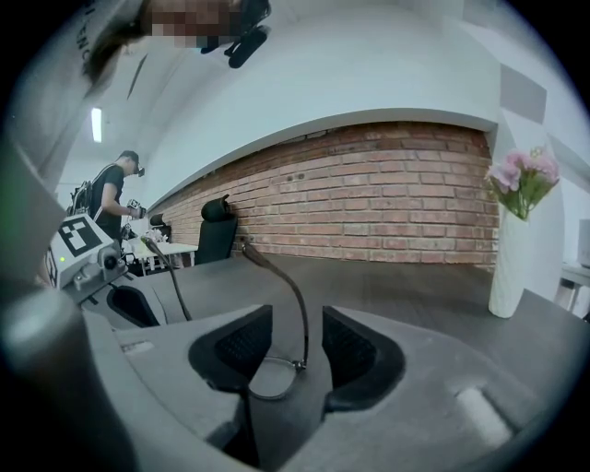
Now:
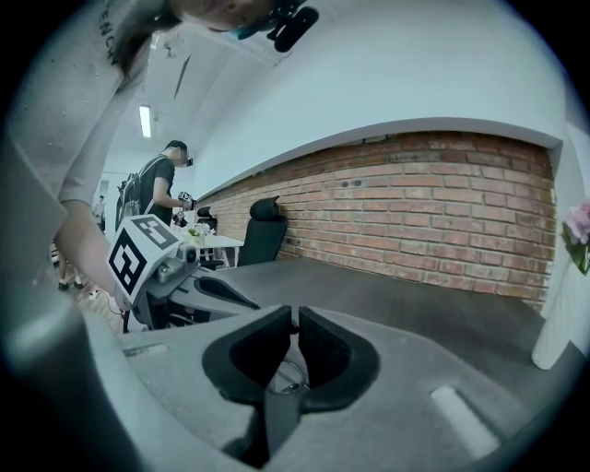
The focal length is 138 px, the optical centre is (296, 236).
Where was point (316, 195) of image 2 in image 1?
[264, 191]
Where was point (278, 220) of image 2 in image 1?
[229, 219]
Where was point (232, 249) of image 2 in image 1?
[188, 255]
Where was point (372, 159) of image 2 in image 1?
[314, 154]
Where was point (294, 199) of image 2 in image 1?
[244, 197]
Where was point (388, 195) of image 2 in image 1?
[329, 185]
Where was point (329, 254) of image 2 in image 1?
[281, 246]
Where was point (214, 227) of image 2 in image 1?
[167, 234]
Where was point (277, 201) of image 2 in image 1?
[228, 200]
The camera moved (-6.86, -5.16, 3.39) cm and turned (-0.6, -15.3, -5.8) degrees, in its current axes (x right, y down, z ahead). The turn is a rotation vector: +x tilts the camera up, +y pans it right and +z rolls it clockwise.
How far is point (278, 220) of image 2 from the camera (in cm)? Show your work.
In image 1: (229, 219)
Lens distortion: small
With the camera's turn undone = (229, 219) rotated by (0.6, 15.3, 5.8) degrees = (272, 215)
Disparity in x = 272 − 278 = -6 px, too small to triangulate
Depth by eye ≈ 91.4 cm
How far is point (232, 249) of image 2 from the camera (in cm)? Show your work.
In image 1: (188, 255)
Lens distortion: too large to triangulate
Depth by eye ≈ 133.0 cm
